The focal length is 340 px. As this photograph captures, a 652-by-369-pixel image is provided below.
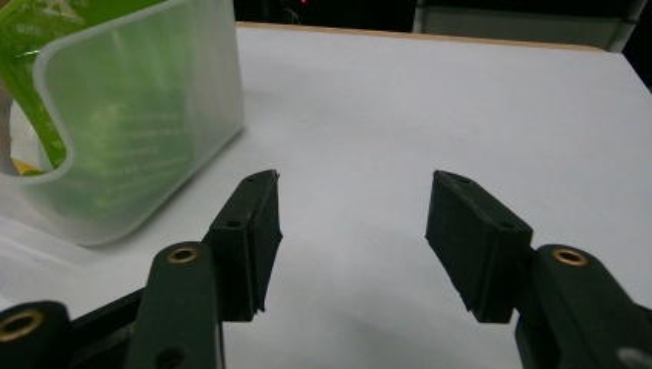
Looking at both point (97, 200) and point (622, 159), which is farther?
point (622, 159)

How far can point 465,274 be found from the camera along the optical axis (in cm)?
8.3

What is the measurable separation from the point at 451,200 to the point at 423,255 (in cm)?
6.6

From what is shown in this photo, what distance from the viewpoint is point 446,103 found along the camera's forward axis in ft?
0.814

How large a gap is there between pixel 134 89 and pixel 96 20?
0.036m

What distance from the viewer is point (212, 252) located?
7.3 centimetres

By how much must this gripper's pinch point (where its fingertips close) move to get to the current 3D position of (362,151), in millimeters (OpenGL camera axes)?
(14, 27, -96)

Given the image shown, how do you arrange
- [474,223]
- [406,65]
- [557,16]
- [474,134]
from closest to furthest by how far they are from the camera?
[474,223] → [474,134] → [406,65] → [557,16]

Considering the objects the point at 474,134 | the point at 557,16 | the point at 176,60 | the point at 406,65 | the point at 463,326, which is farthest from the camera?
the point at 557,16

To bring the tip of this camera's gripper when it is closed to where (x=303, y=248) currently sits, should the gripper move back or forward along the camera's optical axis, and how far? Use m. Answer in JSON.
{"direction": "forward", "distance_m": 0.043}

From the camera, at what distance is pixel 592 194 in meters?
0.173

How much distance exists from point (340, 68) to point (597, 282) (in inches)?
10.90

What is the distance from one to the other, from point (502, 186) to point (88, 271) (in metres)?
0.208

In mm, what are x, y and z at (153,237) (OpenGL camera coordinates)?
(-85, -26, -164)

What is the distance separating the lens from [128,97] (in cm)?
13.6

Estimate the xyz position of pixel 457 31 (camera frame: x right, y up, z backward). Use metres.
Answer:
(0.579, 0.670, -1.457)

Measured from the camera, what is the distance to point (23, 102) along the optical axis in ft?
0.377

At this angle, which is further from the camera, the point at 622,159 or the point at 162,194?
the point at 622,159

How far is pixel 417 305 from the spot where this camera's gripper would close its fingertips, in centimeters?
5.3

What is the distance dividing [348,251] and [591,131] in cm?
18.5

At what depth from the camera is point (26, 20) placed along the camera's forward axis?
0.380 ft

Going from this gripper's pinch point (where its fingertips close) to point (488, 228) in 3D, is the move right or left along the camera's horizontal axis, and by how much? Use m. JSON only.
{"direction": "right", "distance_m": 0.027}

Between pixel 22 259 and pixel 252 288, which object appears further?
pixel 22 259

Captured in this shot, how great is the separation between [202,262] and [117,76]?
0.327 ft

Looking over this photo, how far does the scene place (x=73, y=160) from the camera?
124 mm

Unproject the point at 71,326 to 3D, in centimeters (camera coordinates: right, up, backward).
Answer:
(-4.7, -2.6, -6.1)

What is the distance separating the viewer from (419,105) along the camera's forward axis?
0.815 feet
